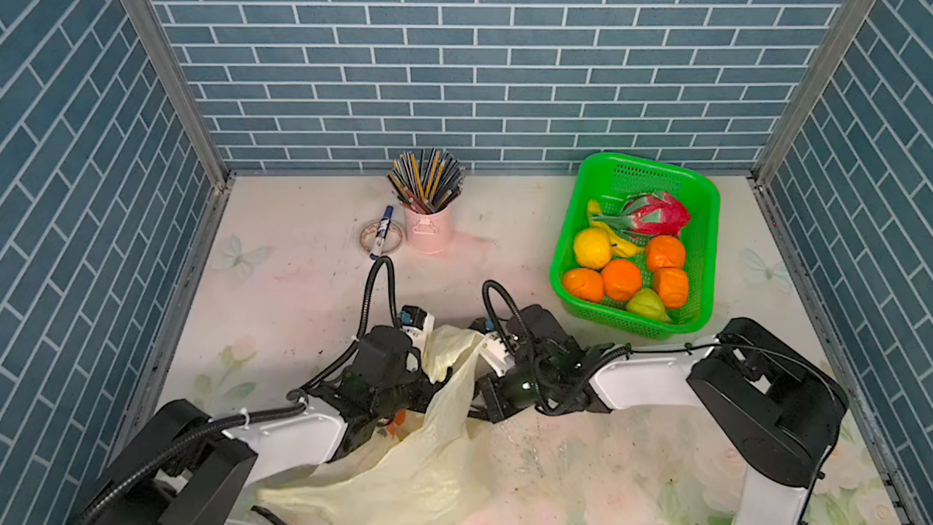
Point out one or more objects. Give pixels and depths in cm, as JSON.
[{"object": "red dragon fruit", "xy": [650, 213], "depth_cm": 106.5}, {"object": "bundle of coloured pencils", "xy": [428, 182], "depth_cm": 105.6}]
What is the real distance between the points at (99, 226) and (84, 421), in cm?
28.7
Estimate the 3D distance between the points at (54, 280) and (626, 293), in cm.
86.2
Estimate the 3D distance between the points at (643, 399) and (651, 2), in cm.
67.4
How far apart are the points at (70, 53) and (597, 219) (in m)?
0.887
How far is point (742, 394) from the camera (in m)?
0.505
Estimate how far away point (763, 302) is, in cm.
104.6
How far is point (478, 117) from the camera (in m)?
1.155
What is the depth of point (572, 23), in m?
1.002
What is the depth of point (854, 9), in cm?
95.6
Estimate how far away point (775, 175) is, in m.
1.247
